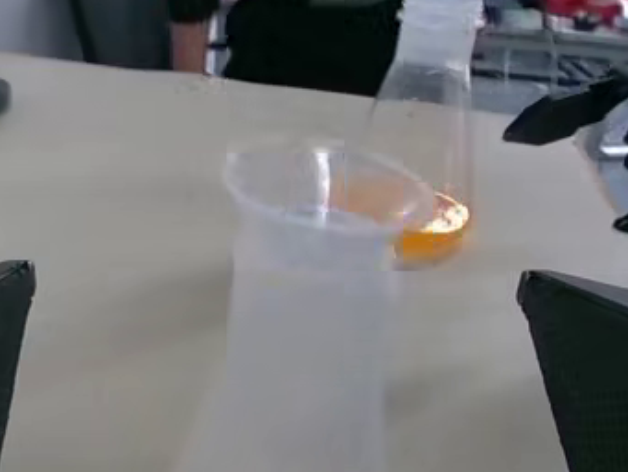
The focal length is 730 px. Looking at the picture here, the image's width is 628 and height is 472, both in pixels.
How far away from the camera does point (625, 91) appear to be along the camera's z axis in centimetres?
39.1

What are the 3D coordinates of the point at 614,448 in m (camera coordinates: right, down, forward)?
(0.033, 0.024, 0.084)

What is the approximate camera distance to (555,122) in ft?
1.319

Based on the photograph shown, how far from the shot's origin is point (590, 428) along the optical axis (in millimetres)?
89

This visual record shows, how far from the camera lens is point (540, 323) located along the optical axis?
106mm

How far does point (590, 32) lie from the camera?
1.321 meters

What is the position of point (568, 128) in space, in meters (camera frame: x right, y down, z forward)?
(0.134, -0.057, 0.406)

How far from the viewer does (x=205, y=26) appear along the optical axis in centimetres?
104.9

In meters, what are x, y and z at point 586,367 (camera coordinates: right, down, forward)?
(0.032, 0.016, 0.091)

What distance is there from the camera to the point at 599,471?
0.286ft

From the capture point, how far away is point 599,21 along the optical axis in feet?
4.451

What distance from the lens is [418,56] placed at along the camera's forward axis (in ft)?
1.337
